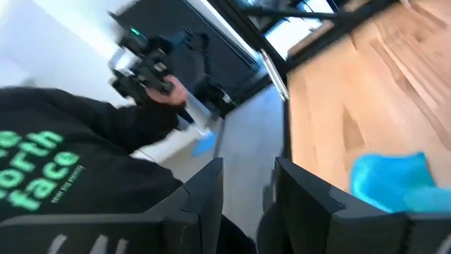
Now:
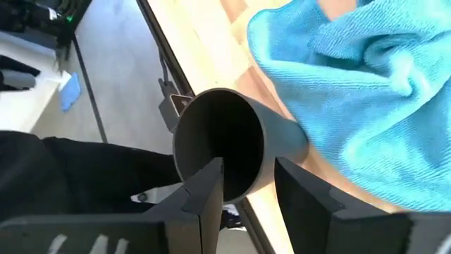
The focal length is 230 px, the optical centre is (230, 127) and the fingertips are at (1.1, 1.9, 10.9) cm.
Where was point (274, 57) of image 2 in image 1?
[364, 192]
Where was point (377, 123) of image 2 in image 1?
out of view
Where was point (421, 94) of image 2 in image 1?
out of view
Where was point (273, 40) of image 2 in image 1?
[371, 179]
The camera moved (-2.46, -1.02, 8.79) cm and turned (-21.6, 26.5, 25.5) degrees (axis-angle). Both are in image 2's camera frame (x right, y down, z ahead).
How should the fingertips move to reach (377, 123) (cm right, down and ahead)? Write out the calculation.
In image 1: out of view, so can't triangulate
Estimated depth ≈ 19.0 cm
Right of the camera ≈ 12.3 cm
Down from the camera ≈ -0.3 cm
Offset = (right, down, depth) − fingertips = (12.3, -0.3, 19.0) − (1.1, 1.9, 10.9) = (11.2, -2.2, 8.1) cm
Between the fingers? no
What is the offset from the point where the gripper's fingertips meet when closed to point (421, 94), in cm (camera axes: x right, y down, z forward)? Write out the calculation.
In image 1: out of view, so can't triangulate
Estimated depth ≈ 17.4 cm
Right of the camera ≈ 14.7 cm
Down from the camera ≈ -2.5 cm
Offset = (right, down, depth) − fingertips = (14.7, -2.5, 17.4) − (1.1, 1.9, 10.9) = (13.6, -4.4, 6.5) cm
Between the fingers? no
